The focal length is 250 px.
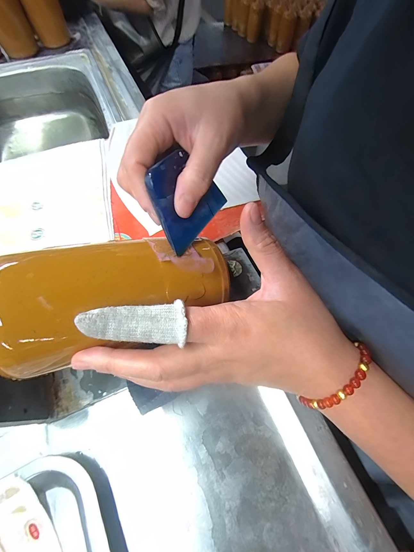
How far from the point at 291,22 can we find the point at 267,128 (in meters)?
1.991

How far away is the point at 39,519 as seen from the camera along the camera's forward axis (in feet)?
0.662

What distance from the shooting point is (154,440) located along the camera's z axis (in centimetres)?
23.3

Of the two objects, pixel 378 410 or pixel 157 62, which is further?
pixel 157 62

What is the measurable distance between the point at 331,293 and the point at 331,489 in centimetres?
17.1

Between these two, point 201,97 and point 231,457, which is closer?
point 201,97

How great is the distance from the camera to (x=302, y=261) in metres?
0.203

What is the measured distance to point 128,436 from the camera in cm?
23.4

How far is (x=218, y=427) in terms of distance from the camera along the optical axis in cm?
23.6

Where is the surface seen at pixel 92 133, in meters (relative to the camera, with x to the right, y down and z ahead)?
(-0.276, -0.342, 0.604)

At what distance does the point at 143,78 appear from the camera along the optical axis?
863mm

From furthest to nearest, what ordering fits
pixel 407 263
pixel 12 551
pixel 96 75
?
pixel 96 75
pixel 12 551
pixel 407 263

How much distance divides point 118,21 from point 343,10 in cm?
88.8

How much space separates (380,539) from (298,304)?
0.206 meters

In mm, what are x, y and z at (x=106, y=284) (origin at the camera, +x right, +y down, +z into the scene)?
(-63, 5, 157)

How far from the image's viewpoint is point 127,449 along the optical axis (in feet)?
0.755

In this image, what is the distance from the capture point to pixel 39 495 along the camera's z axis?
210 mm

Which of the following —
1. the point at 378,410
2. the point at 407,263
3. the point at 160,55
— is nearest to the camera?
the point at 407,263

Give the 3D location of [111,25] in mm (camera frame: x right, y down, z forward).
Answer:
(-299, -786, 790)

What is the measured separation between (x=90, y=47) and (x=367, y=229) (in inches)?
32.03

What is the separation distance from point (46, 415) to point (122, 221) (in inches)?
9.16

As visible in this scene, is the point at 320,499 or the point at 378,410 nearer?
the point at 378,410

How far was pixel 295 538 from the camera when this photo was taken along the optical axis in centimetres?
20.0
